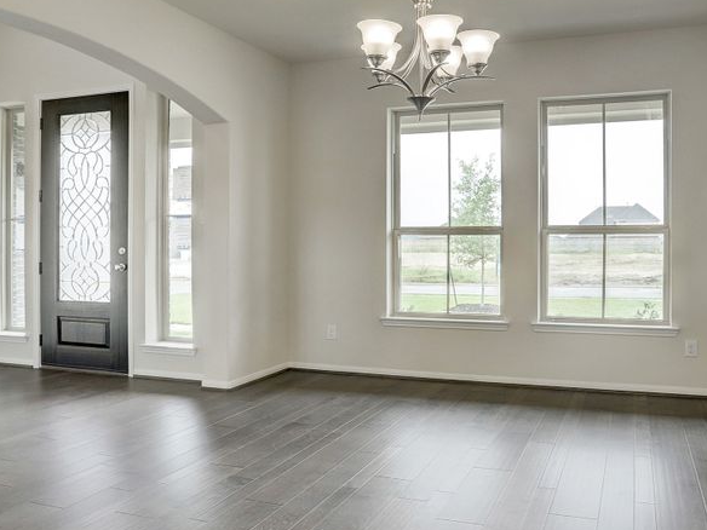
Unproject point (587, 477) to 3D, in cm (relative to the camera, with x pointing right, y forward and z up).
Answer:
(116, 347, -105)

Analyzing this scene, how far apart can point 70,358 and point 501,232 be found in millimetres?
3964

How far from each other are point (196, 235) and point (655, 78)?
3861 mm

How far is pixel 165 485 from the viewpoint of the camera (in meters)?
3.41

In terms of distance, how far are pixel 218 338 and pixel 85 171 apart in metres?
2.09

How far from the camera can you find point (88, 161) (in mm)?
6305

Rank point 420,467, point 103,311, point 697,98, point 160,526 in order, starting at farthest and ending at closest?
point 103,311
point 697,98
point 420,467
point 160,526

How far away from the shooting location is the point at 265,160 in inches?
237

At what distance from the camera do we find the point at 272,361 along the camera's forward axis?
242 inches

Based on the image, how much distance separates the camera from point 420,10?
135 inches

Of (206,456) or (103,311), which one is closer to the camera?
(206,456)

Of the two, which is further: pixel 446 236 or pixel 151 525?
pixel 446 236

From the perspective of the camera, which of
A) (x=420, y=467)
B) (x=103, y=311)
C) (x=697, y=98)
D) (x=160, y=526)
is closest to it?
(x=160, y=526)

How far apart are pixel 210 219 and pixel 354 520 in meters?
3.21

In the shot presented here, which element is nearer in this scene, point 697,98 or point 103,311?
point 697,98

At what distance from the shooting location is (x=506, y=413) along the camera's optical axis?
475 centimetres

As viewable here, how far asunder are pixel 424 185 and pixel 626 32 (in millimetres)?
2004

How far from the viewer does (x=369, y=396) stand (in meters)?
5.32

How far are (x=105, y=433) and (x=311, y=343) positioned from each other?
2305 mm

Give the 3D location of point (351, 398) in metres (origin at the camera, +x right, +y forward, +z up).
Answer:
(-0.01, 5.24, -0.99)

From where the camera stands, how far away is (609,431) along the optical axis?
4273mm

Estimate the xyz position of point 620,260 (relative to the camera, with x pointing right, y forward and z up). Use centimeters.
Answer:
(208, 537, 4)

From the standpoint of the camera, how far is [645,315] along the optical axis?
5.32 meters
